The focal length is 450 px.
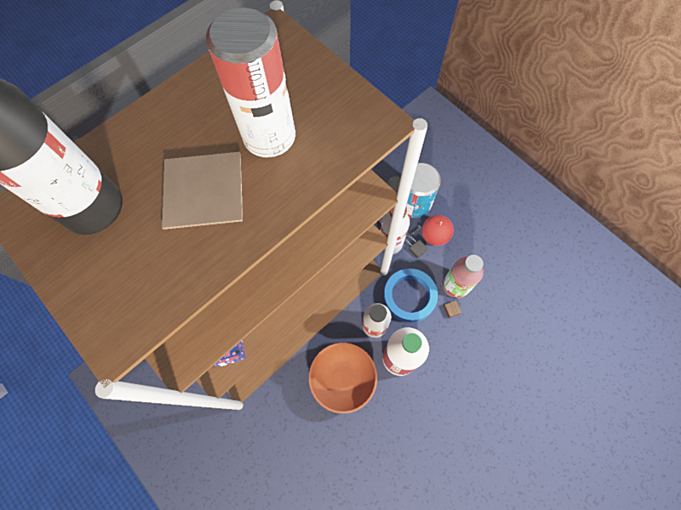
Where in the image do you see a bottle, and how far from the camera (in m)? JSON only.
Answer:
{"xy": [463, 276], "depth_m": 0.799}

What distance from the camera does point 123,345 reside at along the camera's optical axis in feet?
1.26

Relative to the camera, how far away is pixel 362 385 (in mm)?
835

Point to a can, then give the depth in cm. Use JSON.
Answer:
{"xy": [253, 79], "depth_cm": 34.3}

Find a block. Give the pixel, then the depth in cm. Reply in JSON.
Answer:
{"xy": [452, 309], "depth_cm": 87.4}

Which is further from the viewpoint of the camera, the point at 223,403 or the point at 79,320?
the point at 223,403

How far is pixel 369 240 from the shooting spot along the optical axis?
0.76 meters

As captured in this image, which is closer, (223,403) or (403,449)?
(223,403)

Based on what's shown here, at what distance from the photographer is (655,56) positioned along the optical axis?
0.69 meters

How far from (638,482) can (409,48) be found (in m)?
1.93

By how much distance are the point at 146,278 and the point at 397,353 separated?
43.7 cm

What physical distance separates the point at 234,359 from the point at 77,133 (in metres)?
0.55

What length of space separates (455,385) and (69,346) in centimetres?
147.2

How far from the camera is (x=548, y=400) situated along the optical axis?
82.8cm

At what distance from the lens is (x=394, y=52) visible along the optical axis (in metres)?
2.11

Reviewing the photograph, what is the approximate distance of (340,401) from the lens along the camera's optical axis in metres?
0.82

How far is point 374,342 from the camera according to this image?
87.1 centimetres

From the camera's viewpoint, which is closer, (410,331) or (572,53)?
(410,331)

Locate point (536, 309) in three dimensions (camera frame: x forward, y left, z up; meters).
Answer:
(0.888, -0.390, -0.109)

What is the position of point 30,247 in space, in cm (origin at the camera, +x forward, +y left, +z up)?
(41.8, 29.1, 0.7)
